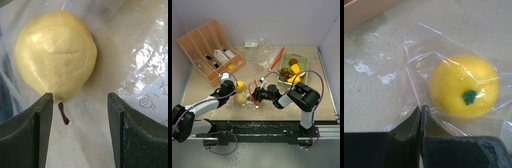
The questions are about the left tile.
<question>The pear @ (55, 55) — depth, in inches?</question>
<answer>6.1 in</answer>
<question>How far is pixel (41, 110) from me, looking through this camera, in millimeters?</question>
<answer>106 mm</answer>
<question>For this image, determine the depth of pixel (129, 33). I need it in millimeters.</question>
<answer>169 mm</answer>
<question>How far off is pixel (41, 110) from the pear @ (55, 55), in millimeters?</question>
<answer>62 mm</answer>
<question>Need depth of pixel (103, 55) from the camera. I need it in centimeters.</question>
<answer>19.1 cm</answer>
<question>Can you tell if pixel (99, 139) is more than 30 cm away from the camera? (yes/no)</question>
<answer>no</answer>
